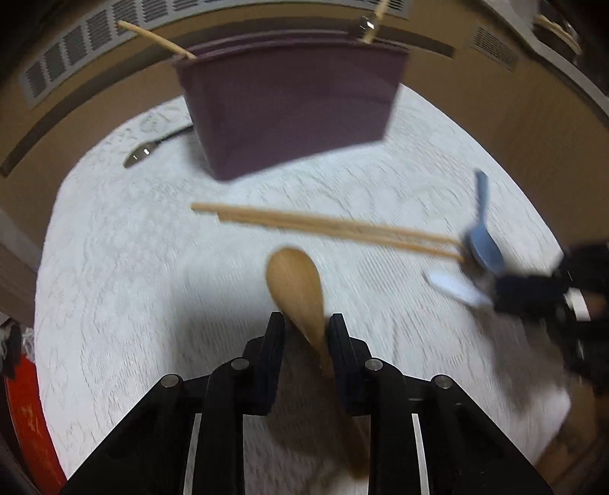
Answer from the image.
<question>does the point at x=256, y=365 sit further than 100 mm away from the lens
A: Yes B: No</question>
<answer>B: No</answer>
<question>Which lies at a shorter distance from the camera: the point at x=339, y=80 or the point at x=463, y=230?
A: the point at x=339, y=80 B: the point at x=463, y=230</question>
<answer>A: the point at x=339, y=80</answer>
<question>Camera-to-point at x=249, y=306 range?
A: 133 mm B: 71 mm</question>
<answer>A: 133 mm</answer>
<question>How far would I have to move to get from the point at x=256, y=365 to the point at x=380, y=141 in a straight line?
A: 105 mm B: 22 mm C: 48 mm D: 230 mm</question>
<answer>D: 230 mm</answer>
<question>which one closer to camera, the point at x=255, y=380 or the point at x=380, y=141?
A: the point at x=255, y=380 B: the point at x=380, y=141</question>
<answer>A: the point at x=255, y=380</answer>
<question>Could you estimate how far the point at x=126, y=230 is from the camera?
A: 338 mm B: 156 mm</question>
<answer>B: 156 mm</answer>
